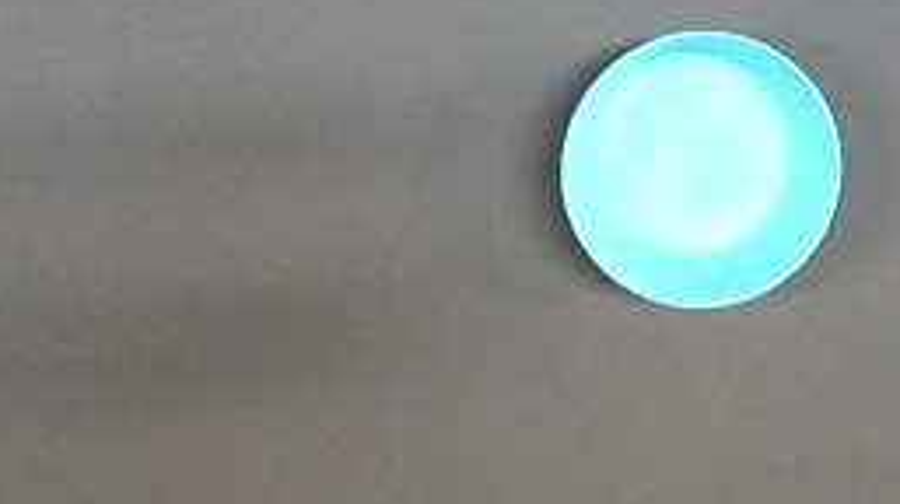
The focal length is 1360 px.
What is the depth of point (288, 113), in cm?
61.6
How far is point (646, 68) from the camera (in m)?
0.60
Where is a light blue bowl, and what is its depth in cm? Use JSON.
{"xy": [702, 176], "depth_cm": 61.1}
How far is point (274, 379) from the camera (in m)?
0.63
